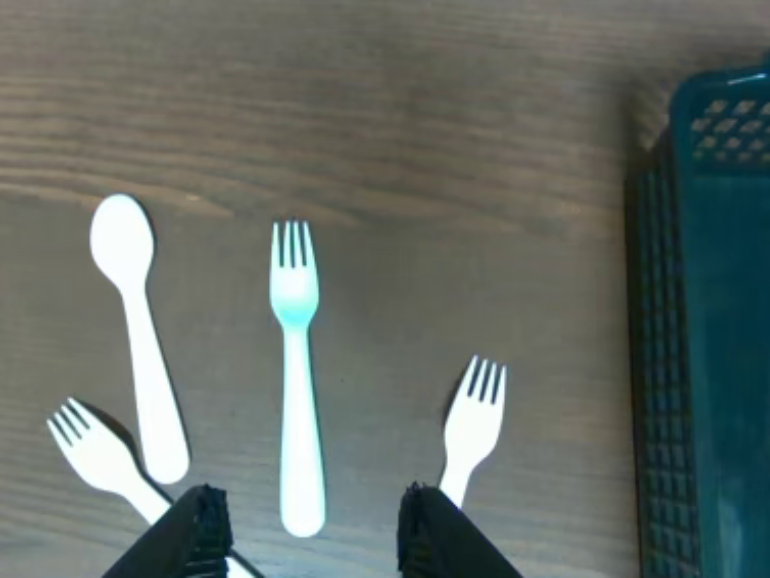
[INFO] fingertips to the white spoon at x=121, y=225 along approach axis: 28 cm.
[INFO] the white fork at x=99, y=456 lateral offset from the fingertips: 11 cm to the left.
[INFO] fingers to the white fork at x=99, y=456 forward along the approach axis: 20 cm.
[INFO] sideways alignment to the white spoon at x=121, y=225: 10 cm to the left.
